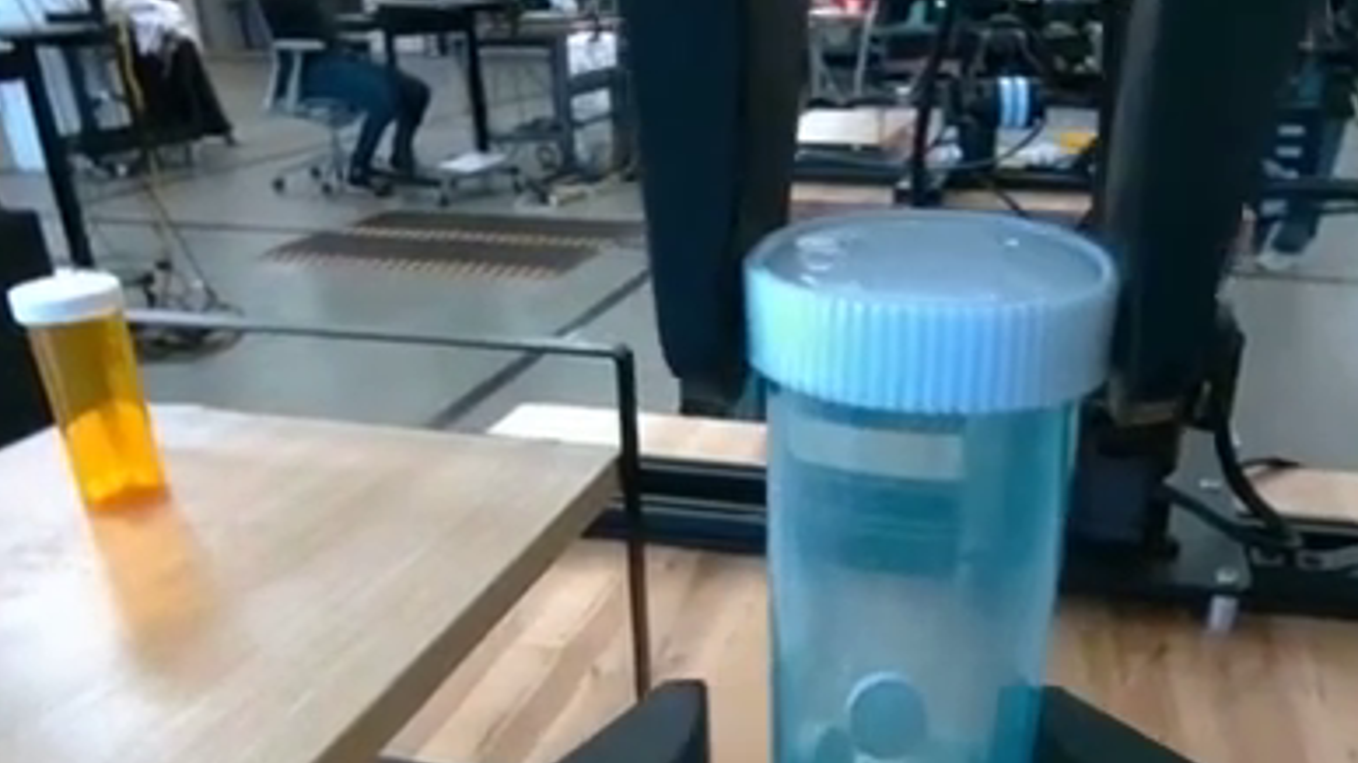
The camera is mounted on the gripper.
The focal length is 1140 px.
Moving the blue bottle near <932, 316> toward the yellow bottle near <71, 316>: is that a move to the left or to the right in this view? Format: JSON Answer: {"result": "left"}
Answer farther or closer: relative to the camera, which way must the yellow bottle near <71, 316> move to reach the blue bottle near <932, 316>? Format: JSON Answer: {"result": "closer"}
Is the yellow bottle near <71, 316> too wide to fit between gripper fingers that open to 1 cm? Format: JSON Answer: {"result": true}
